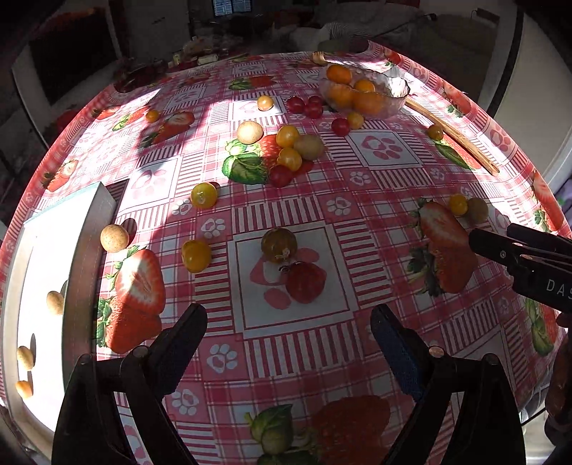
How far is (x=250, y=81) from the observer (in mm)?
321

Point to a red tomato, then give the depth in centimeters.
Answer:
[306,282], 12.0 centimeters

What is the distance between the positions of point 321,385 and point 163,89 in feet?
1.96

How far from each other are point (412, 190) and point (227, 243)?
164 millimetres

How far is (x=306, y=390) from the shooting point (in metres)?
0.10

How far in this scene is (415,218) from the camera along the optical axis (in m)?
0.16

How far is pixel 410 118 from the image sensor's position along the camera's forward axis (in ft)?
0.82

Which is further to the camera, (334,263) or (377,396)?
(334,263)

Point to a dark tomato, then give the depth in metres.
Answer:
[279, 245], 0.130 metres

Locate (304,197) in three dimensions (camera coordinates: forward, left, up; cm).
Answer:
(17.1, -1.3, 3.7)

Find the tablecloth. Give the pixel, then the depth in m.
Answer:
(379, 218), 0.159 m

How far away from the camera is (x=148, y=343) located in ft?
0.38

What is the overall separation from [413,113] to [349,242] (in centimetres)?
27.8

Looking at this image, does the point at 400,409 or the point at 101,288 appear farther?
the point at 101,288

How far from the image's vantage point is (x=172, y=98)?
0.32 meters

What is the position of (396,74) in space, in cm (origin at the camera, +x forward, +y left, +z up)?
(25.6, -18.3, 28.7)

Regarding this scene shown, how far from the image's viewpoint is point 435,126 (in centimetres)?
21.0

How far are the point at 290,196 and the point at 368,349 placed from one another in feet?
0.41

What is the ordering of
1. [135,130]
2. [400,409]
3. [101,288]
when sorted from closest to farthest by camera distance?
1. [400,409]
2. [101,288]
3. [135,130]

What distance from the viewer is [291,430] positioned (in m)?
0.09
